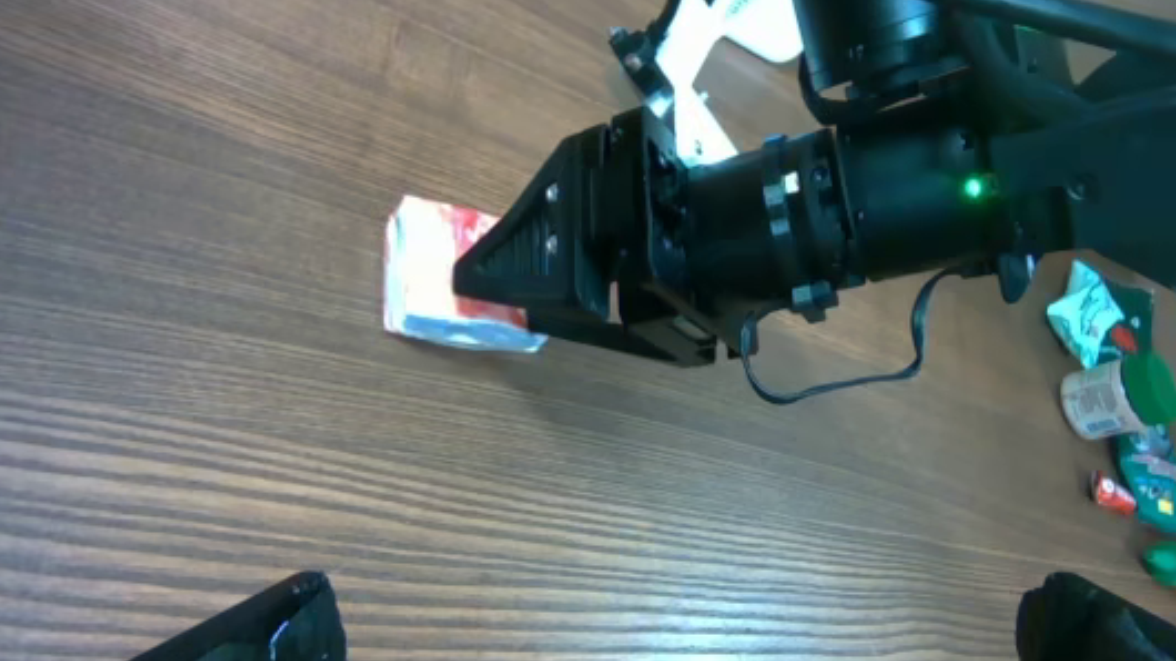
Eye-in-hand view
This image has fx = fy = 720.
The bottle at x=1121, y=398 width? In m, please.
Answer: 0.065 meters.
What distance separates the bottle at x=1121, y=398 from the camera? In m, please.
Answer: 0.653 meters.
